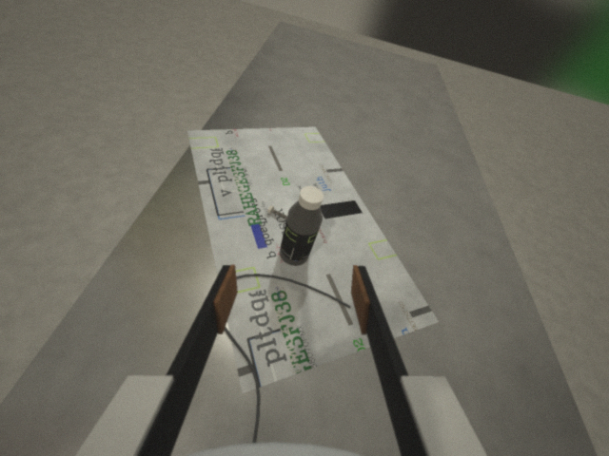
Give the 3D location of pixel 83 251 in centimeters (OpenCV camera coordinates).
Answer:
(-96.9, 10.2, 125.6)

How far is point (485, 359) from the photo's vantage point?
41.1 centimetres

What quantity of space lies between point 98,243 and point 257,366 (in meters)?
1.29

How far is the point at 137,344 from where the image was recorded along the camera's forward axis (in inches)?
13.26

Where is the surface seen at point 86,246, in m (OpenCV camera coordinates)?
(-0.969, 0.082, 1.273)

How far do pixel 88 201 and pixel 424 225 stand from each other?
1.57 metres

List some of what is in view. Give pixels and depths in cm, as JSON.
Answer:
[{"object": "bolt", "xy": [276, 212], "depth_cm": 49.6}, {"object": "bottle", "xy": [302, 227], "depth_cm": 37.6}]

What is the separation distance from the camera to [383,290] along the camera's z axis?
1.479 feet

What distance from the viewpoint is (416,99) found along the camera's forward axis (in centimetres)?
94.3

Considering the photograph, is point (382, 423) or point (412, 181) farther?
point (412, 181)

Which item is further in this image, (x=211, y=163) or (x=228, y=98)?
(x=228, y=98)

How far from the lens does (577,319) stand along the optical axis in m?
1.56

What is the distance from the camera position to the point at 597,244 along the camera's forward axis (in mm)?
2022

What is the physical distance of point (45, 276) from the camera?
115.8 cm

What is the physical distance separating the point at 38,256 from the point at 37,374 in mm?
1229

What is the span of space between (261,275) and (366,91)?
0.74 meters

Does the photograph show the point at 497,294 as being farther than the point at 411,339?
Yes

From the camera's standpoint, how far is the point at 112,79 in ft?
7.00
